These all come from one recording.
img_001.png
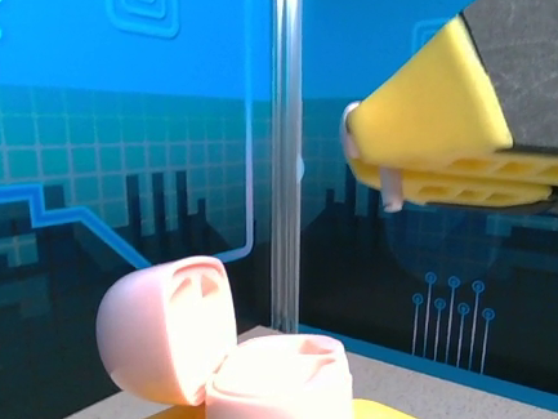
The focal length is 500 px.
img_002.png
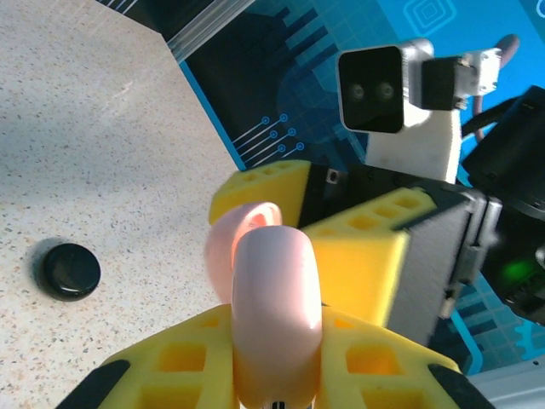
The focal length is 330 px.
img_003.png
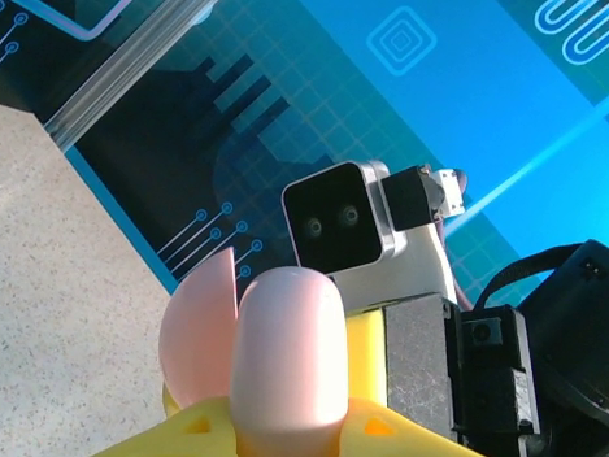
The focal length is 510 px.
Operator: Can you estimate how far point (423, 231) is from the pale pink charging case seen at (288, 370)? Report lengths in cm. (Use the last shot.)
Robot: 13.6 cm
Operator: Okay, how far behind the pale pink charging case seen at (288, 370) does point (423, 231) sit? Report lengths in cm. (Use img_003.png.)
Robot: 12.5 cm
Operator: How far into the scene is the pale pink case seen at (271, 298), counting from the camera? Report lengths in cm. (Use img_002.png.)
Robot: 6.7 cm
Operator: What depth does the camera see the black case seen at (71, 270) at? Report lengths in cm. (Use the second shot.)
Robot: 26.7 cm
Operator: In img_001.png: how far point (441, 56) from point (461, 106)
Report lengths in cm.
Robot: 1.4 cm
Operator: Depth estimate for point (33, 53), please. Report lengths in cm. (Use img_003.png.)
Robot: 65.2 cm
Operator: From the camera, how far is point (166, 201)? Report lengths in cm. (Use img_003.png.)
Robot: 78.6 cm
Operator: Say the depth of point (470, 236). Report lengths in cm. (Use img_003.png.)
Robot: 70.1 cm
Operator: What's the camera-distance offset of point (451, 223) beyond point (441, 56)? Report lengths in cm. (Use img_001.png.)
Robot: 62.6 cm
